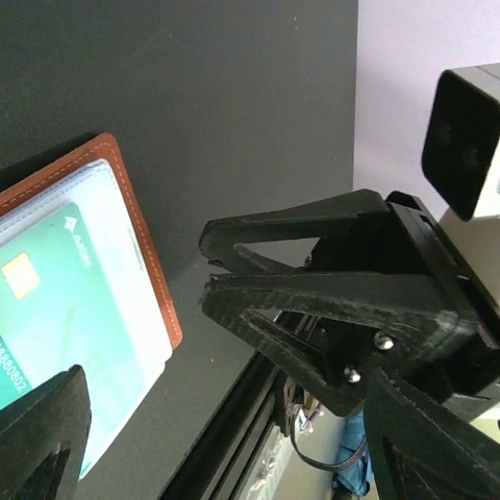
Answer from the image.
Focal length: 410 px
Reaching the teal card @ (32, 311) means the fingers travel 6 cm to the left, 0 cm up and 3 cm forward.
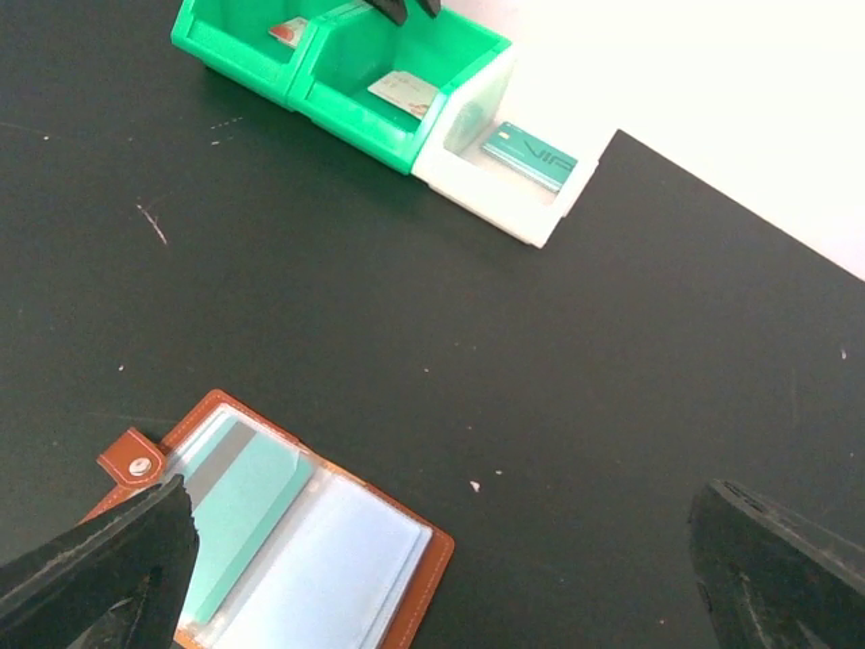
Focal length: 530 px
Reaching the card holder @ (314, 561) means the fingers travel 6 cm to the left, 14 cm down and 11 cm forward.
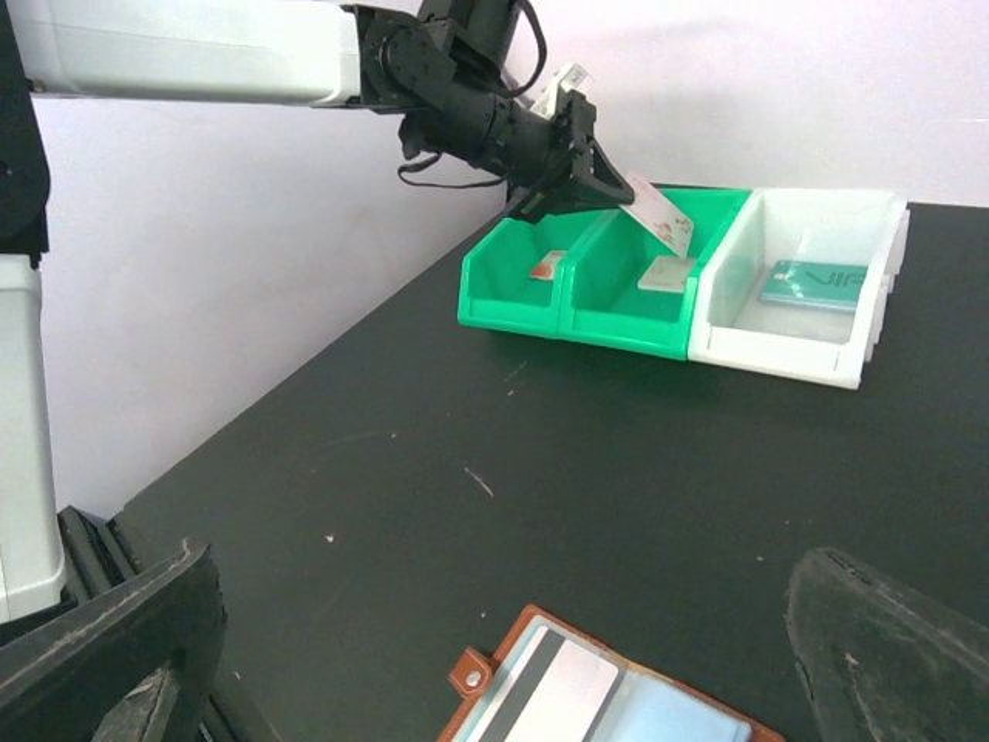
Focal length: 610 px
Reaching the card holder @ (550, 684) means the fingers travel 3 cm to the right, 24 cm down and 16 cm forward.
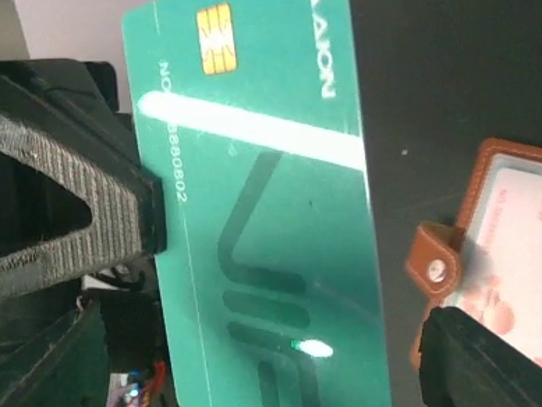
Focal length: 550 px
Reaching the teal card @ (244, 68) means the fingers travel 0 cm to the left, 4 cm up and 1 cm forward.
